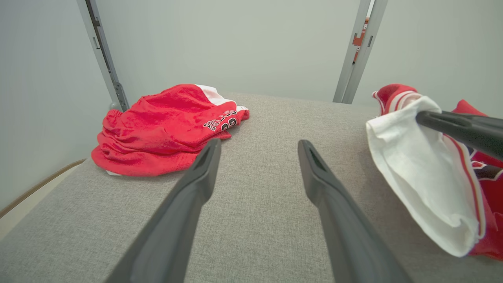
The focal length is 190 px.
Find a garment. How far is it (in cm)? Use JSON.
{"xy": [154, 136], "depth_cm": 24.8}
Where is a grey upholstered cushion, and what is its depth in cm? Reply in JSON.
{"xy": [259, 240], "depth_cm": 19.2}
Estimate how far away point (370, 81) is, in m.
0.704
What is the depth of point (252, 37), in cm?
69.1
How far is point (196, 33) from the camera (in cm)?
71.3
